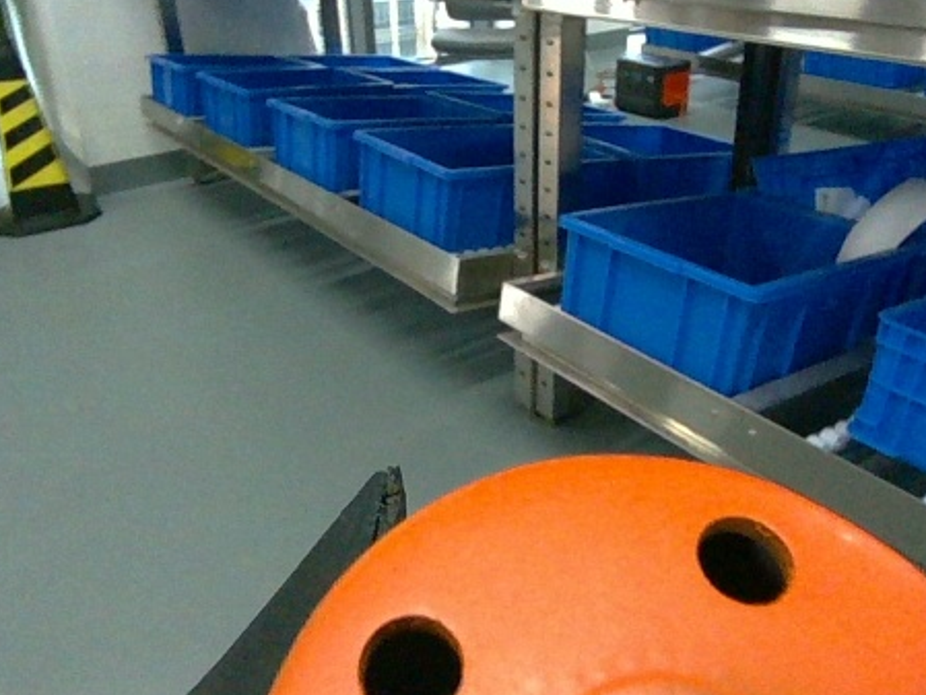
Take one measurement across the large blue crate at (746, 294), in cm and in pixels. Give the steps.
Physical size ≈ 57.6 cm
Endpoints: (564, 294), (904, 294)
Apparent size = 904 − 564 = 340 px
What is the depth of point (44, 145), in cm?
285.0
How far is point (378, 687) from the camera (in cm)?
7.8
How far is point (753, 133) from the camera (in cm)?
180.8
